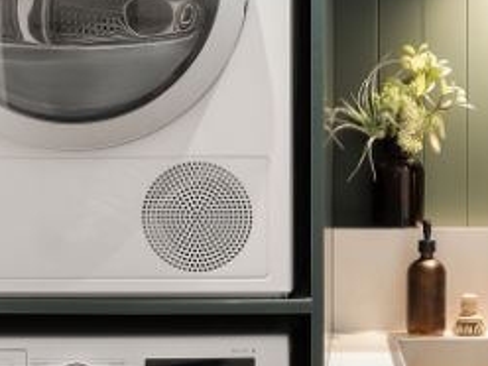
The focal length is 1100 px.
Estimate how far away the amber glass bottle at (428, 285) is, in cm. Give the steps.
Opposite edges: (426, 221), (426, 337)
True size ~ 24.0 cm
Size in pixels = 337 - 221 = 116 px
Depth = focal length * true size / size in pixels = 1100 * 24.0 / 116 = 227.6 cm
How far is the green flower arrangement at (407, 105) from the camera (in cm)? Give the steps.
Opposite edges: (356, 165), (456, 78)
True size ~ 27.6 cm
Size in pixels = sqrt((456 - 356)**2 + (165 - 78)**2) = 133 px
Depth = focal length * true size / size in pixels = 1100 * 27.6 / 133 = 228.3 cm
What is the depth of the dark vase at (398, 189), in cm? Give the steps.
Opposite edges: (392, 140), (392, 228)
True size ~ 18.9 cm
Size in pixels = 228 - 140 = 88 px
Depth = focal length * true size / size in pixels = 1100 * 18.9 / 88 = 236.2 cm
